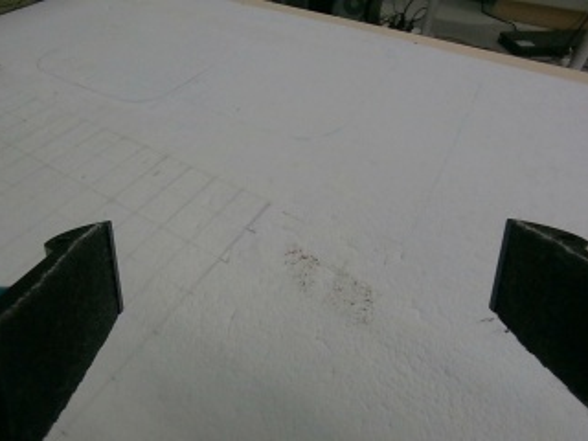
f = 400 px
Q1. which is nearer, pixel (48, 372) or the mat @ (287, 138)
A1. pixel (48, 372)

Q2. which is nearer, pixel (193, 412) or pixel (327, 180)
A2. pixel (193, 412)

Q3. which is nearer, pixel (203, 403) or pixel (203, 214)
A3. pixel (203, 403)

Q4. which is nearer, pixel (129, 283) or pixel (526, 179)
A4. pixel (129, 283)

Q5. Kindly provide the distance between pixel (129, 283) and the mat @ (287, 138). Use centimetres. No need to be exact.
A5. 14

